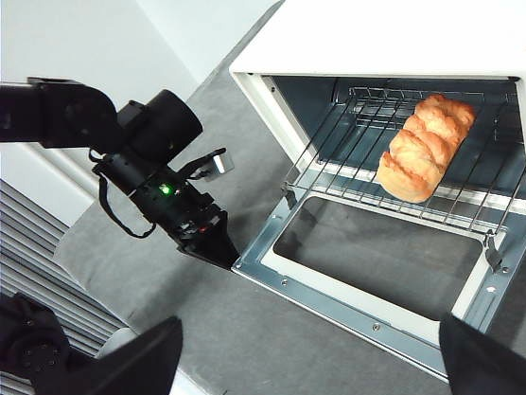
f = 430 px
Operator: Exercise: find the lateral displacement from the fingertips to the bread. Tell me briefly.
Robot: Probably 95 mm right.
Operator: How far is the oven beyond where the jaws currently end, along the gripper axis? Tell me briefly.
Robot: Still 321 mm.
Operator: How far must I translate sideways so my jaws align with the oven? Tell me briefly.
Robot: About 77 mm right, I think.
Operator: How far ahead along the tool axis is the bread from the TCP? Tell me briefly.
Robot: 261 mm ahead.
